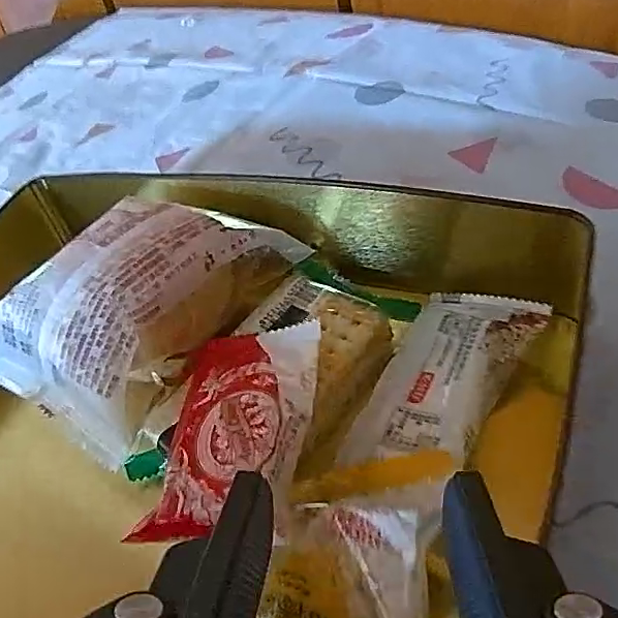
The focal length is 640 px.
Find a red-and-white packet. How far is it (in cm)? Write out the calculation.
Position in the image: (246, 411)
Edges: (181, 415), (297, 459)
Size in the image = √((297 − 181)² + (459 − 415)²) = 124 px
Actual size ≈ 3.9 cm
Distance from the camera = focal length × actual size / size in the image = 640 × 3.9 / 124 = 20.1 cm
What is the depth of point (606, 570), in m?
0.171
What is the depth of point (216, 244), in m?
0.227
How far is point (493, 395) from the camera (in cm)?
20.3
